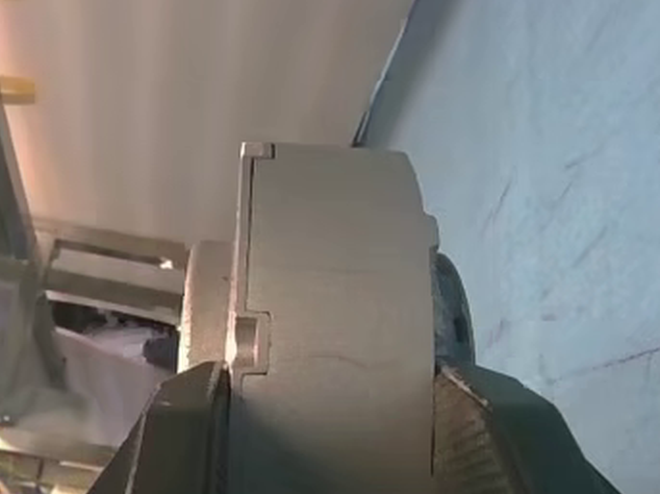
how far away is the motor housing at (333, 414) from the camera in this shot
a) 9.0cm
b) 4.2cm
a
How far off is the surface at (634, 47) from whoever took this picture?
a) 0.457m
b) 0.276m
b
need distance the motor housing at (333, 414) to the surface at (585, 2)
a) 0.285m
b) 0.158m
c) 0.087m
a
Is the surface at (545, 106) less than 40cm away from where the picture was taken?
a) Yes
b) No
a
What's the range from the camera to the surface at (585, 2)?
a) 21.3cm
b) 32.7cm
b
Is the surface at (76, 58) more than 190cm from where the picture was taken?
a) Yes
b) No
b
